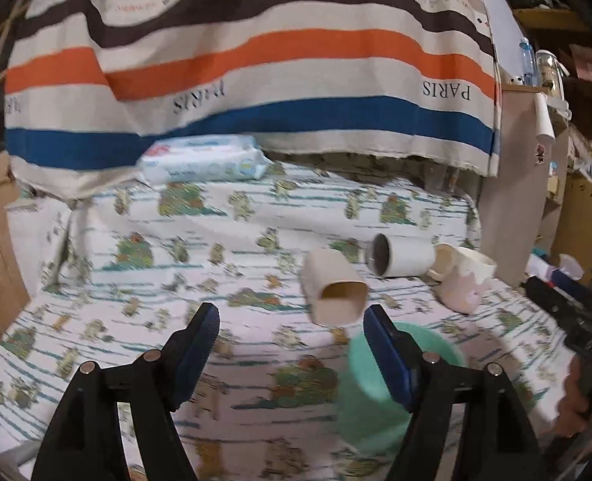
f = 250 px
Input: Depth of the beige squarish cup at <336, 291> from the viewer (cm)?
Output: 34.2 centimetres
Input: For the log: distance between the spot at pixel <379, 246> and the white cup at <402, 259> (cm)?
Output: 6.1 centimetres
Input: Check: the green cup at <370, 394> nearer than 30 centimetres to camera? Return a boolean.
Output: True
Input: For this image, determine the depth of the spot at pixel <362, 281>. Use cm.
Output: 27.8 centimetres
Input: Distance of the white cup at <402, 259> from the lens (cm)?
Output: 38.7 centimetres
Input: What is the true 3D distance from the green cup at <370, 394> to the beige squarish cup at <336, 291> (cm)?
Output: 22.7 centimetres
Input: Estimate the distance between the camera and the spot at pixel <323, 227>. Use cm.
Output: 42.1 centimetres
